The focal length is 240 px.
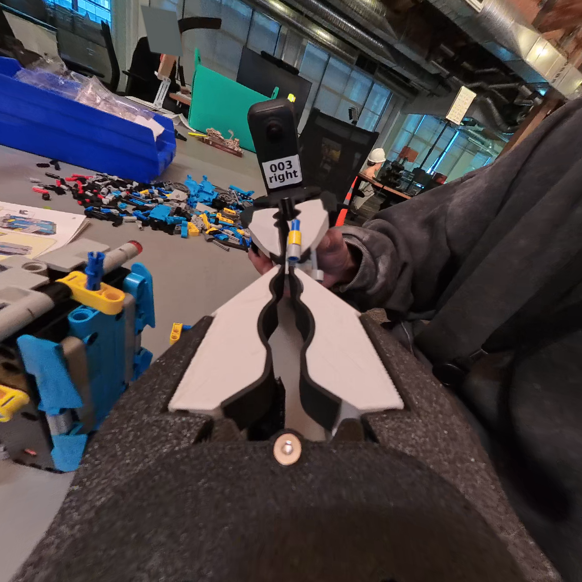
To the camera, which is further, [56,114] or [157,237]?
[56,114]

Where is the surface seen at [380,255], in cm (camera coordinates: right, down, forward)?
(13.3, -5.3, 36.2)

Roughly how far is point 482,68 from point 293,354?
260.28 inches

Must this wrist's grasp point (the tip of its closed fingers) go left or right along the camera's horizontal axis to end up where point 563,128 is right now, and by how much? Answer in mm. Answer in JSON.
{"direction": "right", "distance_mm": 287}

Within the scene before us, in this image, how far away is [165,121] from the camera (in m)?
0.572

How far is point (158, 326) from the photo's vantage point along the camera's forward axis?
0.752 feet

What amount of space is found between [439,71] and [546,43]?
6.442ft

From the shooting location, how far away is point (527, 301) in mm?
241

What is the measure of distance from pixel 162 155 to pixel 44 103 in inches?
6.49

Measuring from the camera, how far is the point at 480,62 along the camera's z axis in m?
4.206

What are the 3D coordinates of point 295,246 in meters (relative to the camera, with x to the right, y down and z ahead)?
(0.002, -0.025, 0.139)

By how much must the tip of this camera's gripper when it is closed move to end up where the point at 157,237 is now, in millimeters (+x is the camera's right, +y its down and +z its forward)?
(-190, -61, 195)

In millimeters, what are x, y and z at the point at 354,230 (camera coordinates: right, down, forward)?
(95, -91, 367)

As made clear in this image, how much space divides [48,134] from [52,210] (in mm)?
213

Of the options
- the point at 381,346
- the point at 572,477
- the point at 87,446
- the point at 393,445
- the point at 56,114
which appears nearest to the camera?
the point at 393,445

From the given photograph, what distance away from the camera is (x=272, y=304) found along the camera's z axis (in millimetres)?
101

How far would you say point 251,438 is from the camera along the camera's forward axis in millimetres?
178

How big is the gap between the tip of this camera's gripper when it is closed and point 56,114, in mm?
506

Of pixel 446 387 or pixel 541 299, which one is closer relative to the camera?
pixel 541 299

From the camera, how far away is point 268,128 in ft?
0.760

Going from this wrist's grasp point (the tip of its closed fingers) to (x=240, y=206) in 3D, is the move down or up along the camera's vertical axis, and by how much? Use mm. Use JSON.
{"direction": "up", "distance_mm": 176}

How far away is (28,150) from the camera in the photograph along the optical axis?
1.337 ft

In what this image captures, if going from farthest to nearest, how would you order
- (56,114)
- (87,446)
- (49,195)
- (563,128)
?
(56,114) > (49,195) > (563,128) > (87,446)

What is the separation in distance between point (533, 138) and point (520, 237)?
127 millimetres

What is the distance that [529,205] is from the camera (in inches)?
10.44

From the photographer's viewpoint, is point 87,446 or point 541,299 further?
point 541,299

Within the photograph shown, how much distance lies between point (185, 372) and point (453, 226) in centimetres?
40.0
